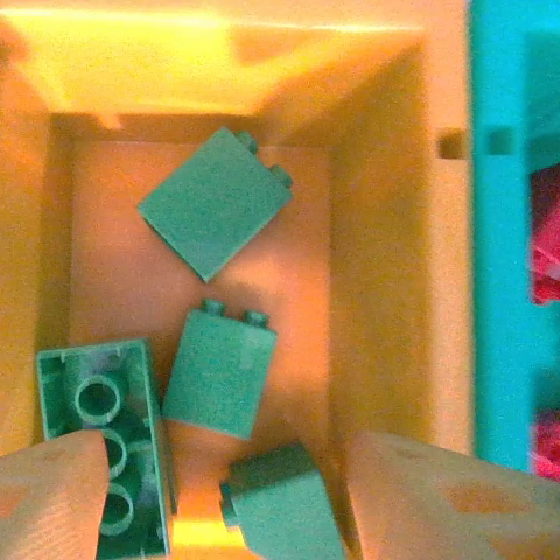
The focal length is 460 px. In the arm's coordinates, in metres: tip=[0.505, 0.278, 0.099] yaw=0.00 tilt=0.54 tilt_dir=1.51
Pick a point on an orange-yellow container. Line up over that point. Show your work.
Orange-yellow container: pixel (60, 111)
Where the gripper would land: (220, 401)
Offset right in the picture: about -0.053 m
Offset up in the picture: about 0.096 m
Picture right, in the arm's axes = (cos(yaw), sin(yaw)) = (cos(0.00), sin(0.00)) = (1.000, 0.000)
Picture up, in the arm's axes = (-sin(yaw), cos(yaw)) = (0.000, 1.000)
Move = offset right * picture right + offset up * picture up = -0.053 * (1.000, 0.000) + 0.096 * (0.000, 1.000) = (-0.053, 0.096) m
New position = tip + move = (0.505, 0.278) + (-0.053, 0.096) = (0.452, 0.374) m
Length of the move = sqrt((-0.053)^2 + 0.096^2) = 0.110 m
Lined up before the move (within 0.02 m)? 0.110 >= 0.02, so no
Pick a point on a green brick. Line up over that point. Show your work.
Green brick: pixel (274, 496)
Where the gripper would land: (220, 401)
Offset right in the picture: about 0.015 m
Offset up in the picture: about -0.026 m
Picture right, in the arm's axes = (cos(yaw), sin(yaw)) = (cos(0.00), sin(0.00)) = (1.000, 0.000)
Picture up, in the arm's axes = (-sin(yaw), cos(yaw)) = (0.000, 1.000)
Move = offset right * picture right + offset up * picture up = 0.015 * (1.000, 0.000) + (-0.026) * (0.000, 1.000) = (0.015, -0.026) m
New position = tip + move = (0.505, 0.278) + (0.015, -0.026) = (0.520, 0.252) m
Length of the move = sqrt(0.015^2 + (-0.026)^2) = 0.030 m
Lined up before the move (within 0.02 m)? 0.030 >= 0.02, so no
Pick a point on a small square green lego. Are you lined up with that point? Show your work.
Small square green lego: pixel (221, 197)
Where the gripper would land: (220, 401)
Offset right in the picture: about 0.000 m
Offset up in the picture: about 0.067 m
Picture right, in the arm's axes = (cos(yaw), sin(yaw)) = (cos(0.00), sin(0.00)) = (1.000, 0.000)
Picture up, in the arm's axes = (-sin(yaw), cos(yaw)) = (0.000, 1.000)
Move = offset right * picture right + offset up * picture up = 0.000 * (1.000, 0.000) + 0.067 * (0.000, 1.000) = (0.000, 0.067) m
New position = tip + move = (0.505, 0.278) + (0.000, 0.067) = (0.505, 0.345) m
Length of the move = sqrt(0.000^2 + 0.067^2) = 0.067 m
Lined up (within 0.02 m)? 0.067 >= 0.02, so no
